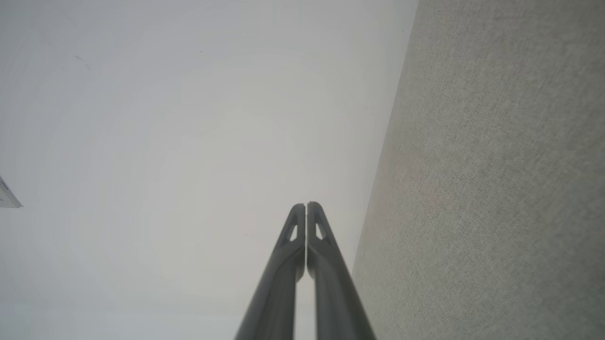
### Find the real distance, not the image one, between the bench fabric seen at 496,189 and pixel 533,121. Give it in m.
0.05

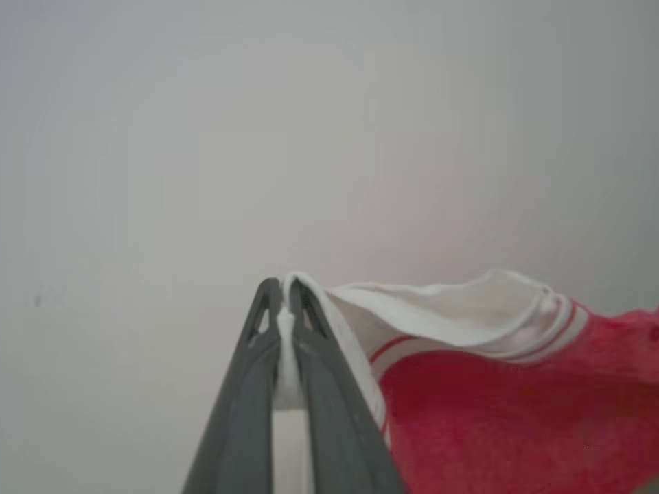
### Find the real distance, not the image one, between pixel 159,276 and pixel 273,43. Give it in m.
0.24

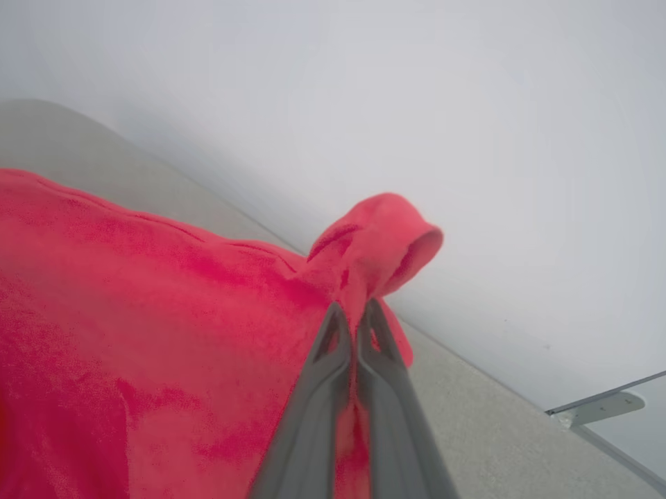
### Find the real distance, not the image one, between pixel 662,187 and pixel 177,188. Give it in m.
0.51

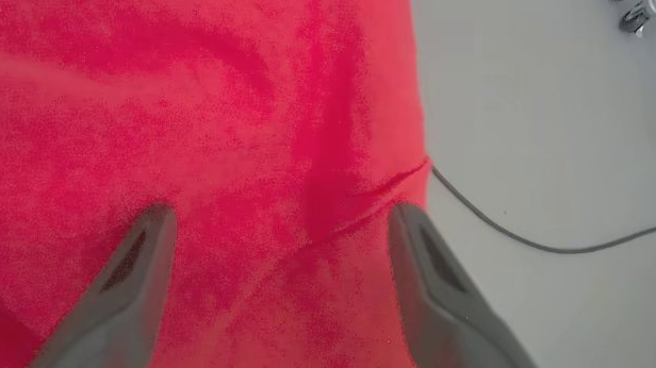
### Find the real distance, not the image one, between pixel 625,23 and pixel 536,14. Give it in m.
0.17

